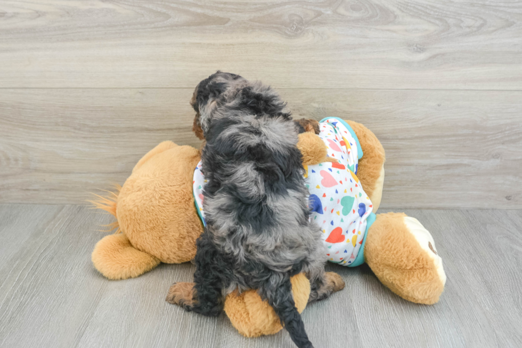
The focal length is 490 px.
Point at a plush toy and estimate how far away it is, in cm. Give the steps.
Pixel: (180, 225)
Edge pixels: (95, 203), (433, 246)
Span in pixels = √((433 - 95)² + (246 - 203)²) = 341 px
Physical span ≈ 41.0 cm
Depth = focal length × physical span / span in pixels = 490 × 41.0 / 341 = 58.9 cm
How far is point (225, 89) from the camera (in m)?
0.543
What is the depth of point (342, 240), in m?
0.567
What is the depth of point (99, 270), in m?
0.608
